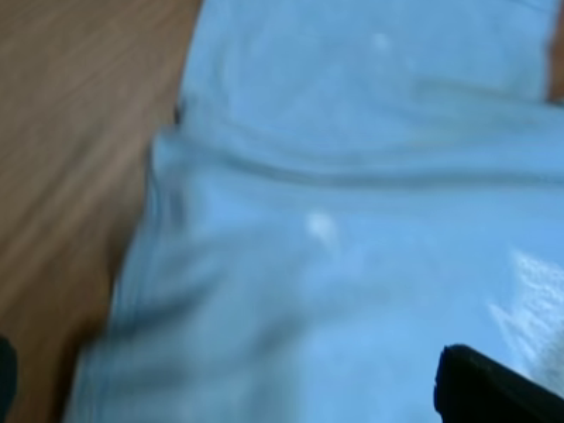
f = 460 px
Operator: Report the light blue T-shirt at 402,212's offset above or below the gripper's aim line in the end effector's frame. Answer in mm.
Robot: down: 42 mm
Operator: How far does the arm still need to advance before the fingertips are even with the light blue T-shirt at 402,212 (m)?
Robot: 0.147 m
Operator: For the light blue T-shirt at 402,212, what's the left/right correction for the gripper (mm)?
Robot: right: 93 mm
